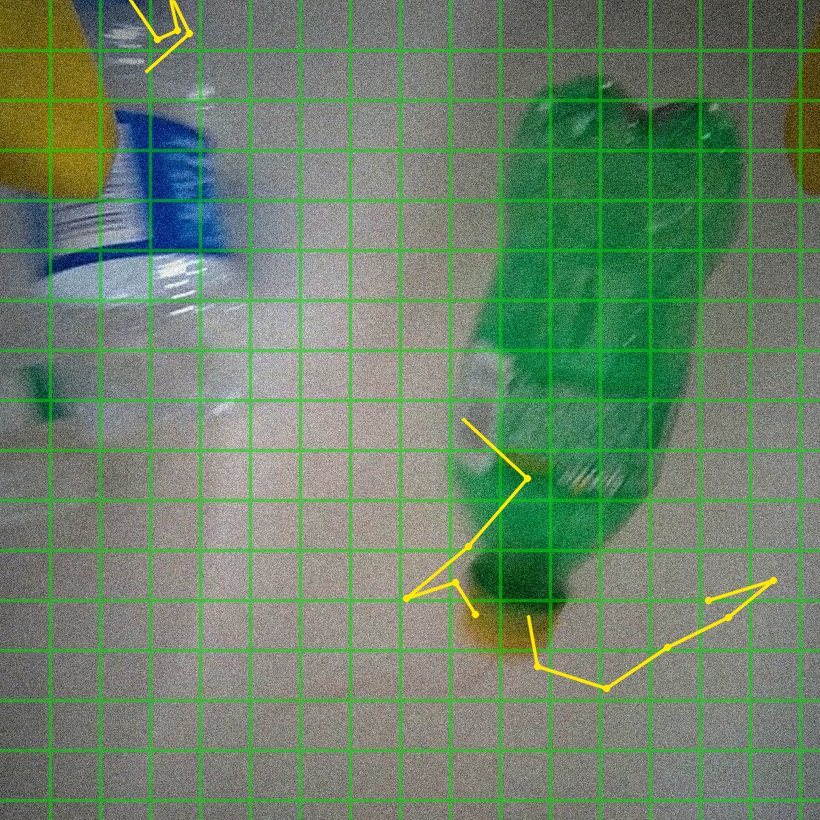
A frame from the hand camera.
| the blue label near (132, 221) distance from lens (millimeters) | 183 |
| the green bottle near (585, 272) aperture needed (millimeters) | 56 |
